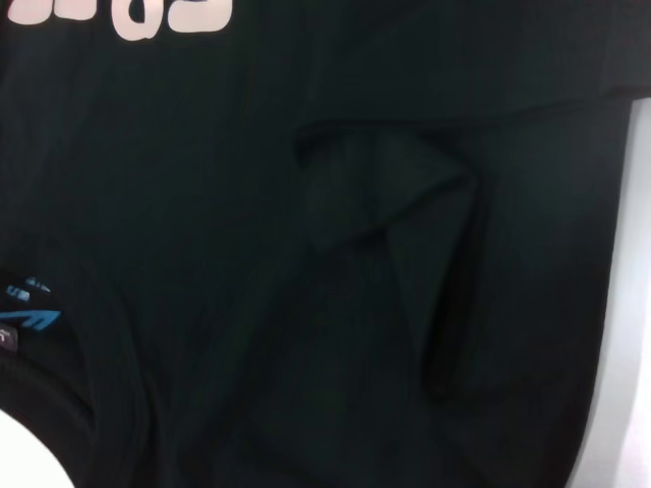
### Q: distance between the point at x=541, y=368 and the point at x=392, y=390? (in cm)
Approx. 5.0 cm.

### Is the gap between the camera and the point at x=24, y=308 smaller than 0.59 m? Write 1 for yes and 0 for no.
1

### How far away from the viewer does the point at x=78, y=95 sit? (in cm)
Approx. 30.2 cm.

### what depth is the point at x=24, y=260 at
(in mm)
Approx. 304 mm.

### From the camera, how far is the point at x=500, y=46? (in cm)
Approx. 20.8 cm.

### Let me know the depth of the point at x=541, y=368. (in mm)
Approx. 195 mm.

